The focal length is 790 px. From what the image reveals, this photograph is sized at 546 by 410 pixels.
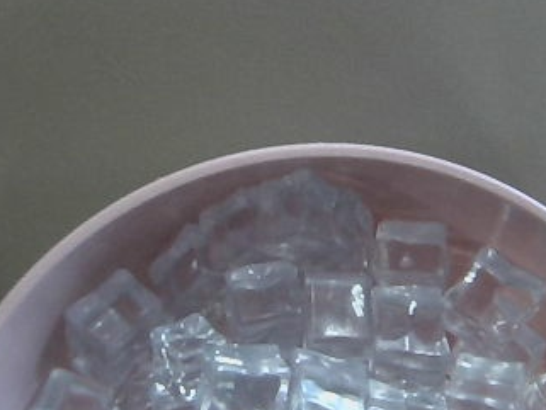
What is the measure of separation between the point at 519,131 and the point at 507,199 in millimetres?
107

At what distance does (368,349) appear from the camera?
0.803 feet

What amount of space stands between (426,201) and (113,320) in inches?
4.07

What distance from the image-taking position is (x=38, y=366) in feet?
0.802

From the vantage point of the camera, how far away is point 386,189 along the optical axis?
9.18 inches

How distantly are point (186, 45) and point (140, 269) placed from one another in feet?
0.290

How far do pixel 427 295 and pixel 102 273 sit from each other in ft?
0.327

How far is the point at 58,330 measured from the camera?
0.802ft

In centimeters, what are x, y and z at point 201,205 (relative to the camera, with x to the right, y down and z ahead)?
(-2.1, 0.0, 22.9)

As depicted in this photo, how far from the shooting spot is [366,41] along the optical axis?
292 millimetres

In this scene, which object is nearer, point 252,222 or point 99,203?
point 252,222

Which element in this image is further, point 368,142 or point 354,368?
point 368,142

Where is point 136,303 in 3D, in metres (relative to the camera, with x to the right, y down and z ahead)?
(-0.043, 0.031, 0.252)

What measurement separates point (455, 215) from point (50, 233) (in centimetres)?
14.8

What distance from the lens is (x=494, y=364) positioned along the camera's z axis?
244 millimetres

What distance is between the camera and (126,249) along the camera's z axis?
0.243 m

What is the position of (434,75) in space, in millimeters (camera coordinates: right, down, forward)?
(61, -49, 295)

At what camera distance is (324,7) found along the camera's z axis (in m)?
0.290

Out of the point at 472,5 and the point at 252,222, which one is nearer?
the point at 252,222

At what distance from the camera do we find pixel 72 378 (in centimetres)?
25.1

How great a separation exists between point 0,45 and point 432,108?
163 mm
